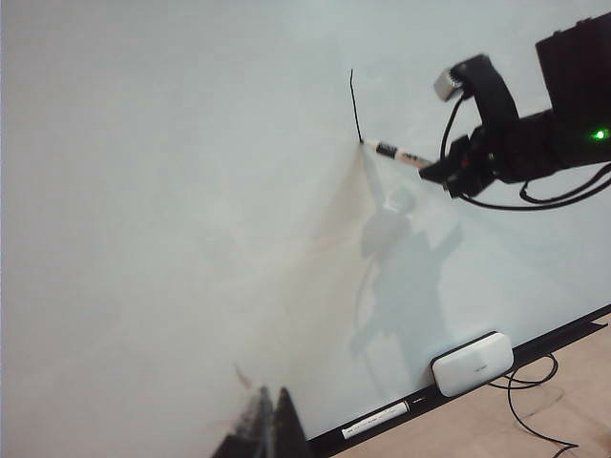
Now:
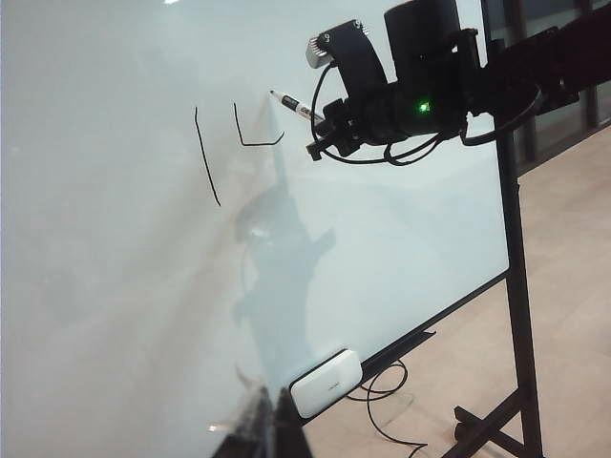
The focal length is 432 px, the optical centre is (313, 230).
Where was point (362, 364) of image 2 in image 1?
[514, 349]
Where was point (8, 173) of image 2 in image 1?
[186, 137]
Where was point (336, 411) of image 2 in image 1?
[475, 395]
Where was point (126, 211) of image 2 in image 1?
[283, 175]
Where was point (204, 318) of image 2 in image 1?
[350, 283]
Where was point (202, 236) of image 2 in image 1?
[351, 201]
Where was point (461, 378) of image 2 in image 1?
out of view
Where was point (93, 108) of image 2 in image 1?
[257, 74]
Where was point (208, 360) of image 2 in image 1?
[351, 324]
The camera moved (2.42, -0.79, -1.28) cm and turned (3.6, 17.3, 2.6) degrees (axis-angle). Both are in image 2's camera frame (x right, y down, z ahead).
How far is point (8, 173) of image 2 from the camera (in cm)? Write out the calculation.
Same point in image 1: (186, 137)
Lens distortion: small
Corrected for the turn = (186, 137) rotated by (-3.6, -17.3, -2.6) degrees = (23, 163)
Disparity in x = 23 − 8 = 15 px
Pixels from centre = 23 − 313 = -290 px
Depth = (focal length × move right − pixels from centre × move ahead) / disparity = (432 × 2.42 − (-290) × (-1.28)) / 15 = (1045.44 − 371.2) / 15 = 674.24 / 15 = 44.9 cm
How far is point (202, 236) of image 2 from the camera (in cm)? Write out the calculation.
Same point in image 1: (351, 201)
Lens distortion: small
Corrected for the turn = (351, 201) rotated by (-3.6, -17.3, -2.6) degrees = (218, 229)
Disparity in x = 218 − 202 = 16 px
Pixels from centre = 218 − 313 = -95 px
Depth = (focal length × move right − pixels from centre × move ahead) / disparity = (432 × 2.42 − (-95) × (-1.28)) / 16 = (1045.44 − 121.6) / 16 = 923.84 / 16 = 57.7 cm
